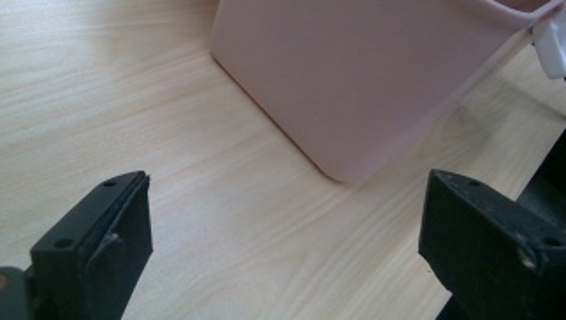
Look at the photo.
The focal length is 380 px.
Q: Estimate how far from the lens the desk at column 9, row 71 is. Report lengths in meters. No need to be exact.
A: 0.21m
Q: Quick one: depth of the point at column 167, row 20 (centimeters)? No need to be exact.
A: 29cm
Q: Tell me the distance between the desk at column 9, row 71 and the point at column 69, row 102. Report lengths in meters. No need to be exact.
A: 0.04m
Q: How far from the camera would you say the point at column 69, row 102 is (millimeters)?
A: 213mm
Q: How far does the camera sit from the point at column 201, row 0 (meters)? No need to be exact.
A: 0.32m
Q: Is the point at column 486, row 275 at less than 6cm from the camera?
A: no
